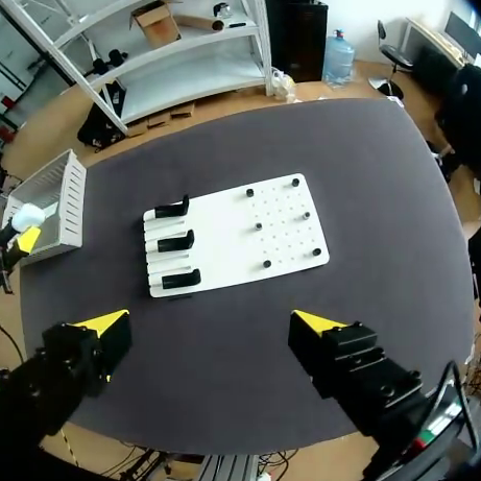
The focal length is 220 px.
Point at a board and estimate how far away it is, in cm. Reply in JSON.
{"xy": [277, 219], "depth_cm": 34.3}
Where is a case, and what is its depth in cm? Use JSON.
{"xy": [27, 215], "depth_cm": 21.6}
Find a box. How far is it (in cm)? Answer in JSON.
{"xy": [63, 202], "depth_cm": 37.4}
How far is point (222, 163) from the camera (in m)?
0.40
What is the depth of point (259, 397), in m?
0.28
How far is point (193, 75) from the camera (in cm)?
133.7
